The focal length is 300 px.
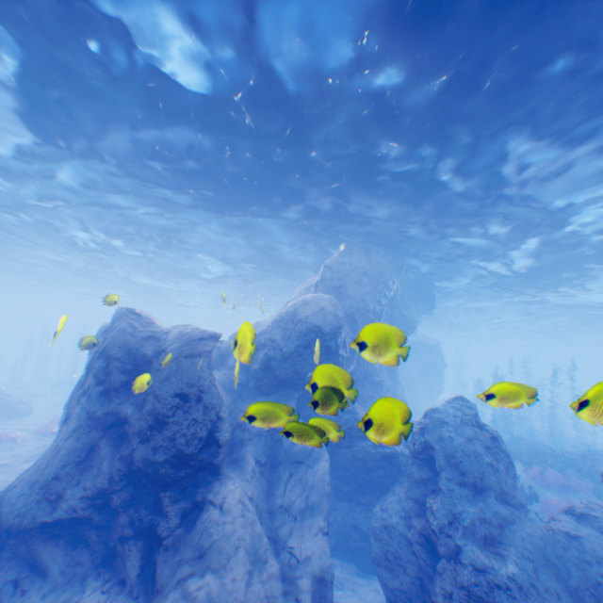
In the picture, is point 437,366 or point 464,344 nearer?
point 437,366

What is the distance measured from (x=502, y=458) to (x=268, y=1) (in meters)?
12.7

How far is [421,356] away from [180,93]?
30558mm

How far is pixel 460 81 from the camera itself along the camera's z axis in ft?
23.9

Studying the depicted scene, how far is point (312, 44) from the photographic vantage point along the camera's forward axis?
22.2 ft

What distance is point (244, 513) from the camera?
7.04 metres

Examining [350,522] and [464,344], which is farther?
[464,344]

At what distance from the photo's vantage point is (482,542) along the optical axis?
22.0ft

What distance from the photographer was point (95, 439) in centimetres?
757

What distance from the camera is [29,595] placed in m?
6.43

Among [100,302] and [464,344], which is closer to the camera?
[100,302]

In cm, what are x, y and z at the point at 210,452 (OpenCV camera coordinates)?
(-214, 357, 711)

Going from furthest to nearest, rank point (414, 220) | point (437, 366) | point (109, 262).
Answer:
1. point (437, 366)
2. point (109, 262)
3. point (414, 220)

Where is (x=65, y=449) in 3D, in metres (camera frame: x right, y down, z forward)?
(-5.85, 3.68, 7.47)

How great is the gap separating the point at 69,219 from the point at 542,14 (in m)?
21.7

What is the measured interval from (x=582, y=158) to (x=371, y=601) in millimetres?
14996

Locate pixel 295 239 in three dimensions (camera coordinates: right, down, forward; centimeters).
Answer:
(-36, -359, 1753)

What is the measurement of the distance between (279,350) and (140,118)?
28.2ft

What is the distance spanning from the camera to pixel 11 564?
6.66 m

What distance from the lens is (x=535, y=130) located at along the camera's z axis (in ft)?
27.9

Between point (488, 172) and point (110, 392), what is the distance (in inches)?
534

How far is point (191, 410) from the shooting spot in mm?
7035

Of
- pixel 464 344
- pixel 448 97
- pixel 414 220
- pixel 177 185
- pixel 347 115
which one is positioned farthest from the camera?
pixel 464 344
